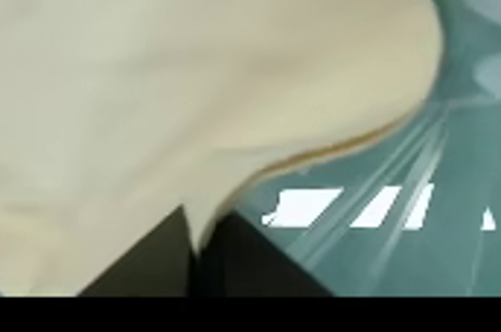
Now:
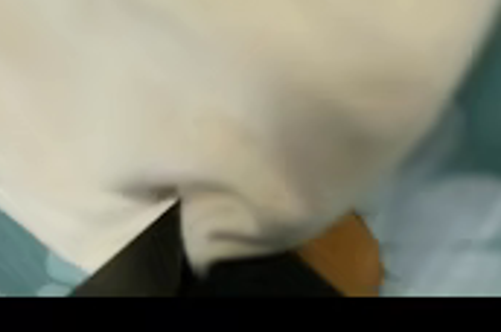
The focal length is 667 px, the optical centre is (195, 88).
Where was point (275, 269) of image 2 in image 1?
on the gripper
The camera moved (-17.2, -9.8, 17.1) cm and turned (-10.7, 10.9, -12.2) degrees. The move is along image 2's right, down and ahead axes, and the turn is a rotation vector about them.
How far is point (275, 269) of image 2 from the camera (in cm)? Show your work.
In image 1: it moves with the camera, so can't triangulate
Depth ≈ 14.1 cm
